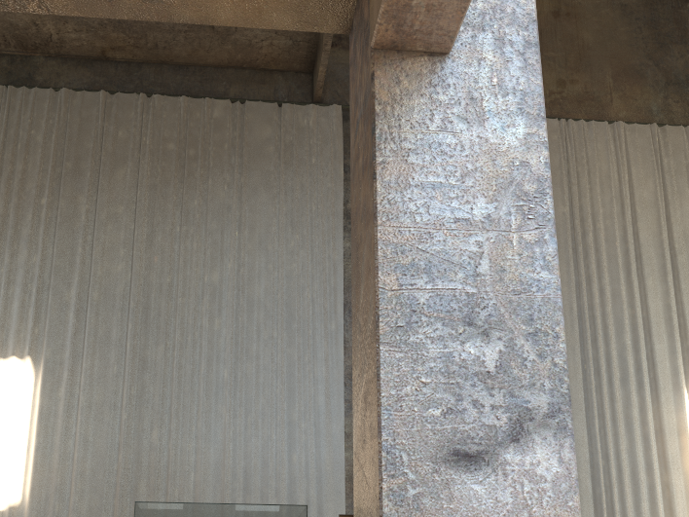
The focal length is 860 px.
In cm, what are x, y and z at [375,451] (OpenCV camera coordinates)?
(11, 70, 306)

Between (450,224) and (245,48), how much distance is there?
10.6 m

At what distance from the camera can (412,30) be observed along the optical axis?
3560 mm

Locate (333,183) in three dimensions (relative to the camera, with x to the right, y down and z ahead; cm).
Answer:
(-18, -111, 1305)

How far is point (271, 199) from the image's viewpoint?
12.8m

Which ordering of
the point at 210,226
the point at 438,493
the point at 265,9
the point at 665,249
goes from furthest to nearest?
the point at 665,249 > the point at 210,226 > the point at 265,9 > the point at 438,493

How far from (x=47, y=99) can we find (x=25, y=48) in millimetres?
971

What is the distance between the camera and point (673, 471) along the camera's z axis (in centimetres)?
1190

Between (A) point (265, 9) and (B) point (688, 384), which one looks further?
(B) point (688, 384)

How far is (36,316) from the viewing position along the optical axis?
11.6m

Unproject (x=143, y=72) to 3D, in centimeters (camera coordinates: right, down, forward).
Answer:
(-313, -287, 1354)

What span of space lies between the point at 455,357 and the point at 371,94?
116cm

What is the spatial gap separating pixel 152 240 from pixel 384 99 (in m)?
9.18

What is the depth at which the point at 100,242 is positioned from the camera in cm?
1210

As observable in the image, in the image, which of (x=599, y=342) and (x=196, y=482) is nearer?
(x=196, y=482)

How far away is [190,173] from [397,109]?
9554 millimetres

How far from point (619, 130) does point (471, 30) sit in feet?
36.2

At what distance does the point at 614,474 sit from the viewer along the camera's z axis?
11829 mm

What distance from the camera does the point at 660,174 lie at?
13.9 metres

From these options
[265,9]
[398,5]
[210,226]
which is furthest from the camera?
[210,226]

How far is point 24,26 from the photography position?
42.0 feet

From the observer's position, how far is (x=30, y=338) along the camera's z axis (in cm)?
1139

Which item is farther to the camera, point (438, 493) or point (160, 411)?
point (160, 411)
